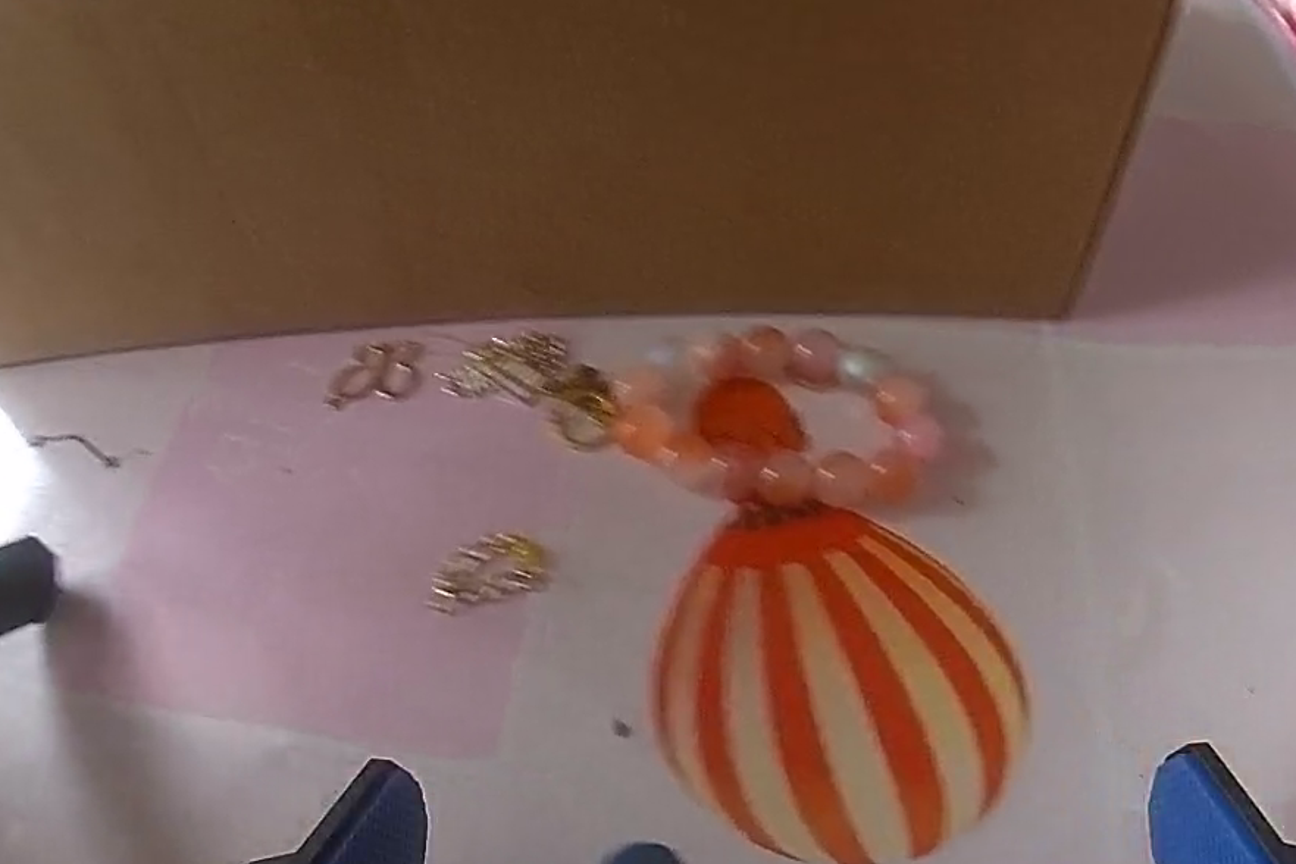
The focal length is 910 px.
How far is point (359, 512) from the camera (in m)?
0.156
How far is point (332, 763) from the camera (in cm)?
12.9
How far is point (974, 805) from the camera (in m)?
0.130
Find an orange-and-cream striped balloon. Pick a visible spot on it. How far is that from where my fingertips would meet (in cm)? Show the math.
Where the fingertips would meet: at (787, 769), depth ≈ 12.9 cm
Orange-and-cream striped balloon: at (835, 695), depth ≈ 13.9 cm
Forward = object depth - fingertip depth = 13.9 - 12.9 = 1.0 cm
Right of the fingertips ≈ 0.7 cm
Down from the fingertips ≈ -0.9 cm
Distance = √(forward² + right² + down²) = √(1.0² + 0.7² + (-0.9)²) = 1.5 cm
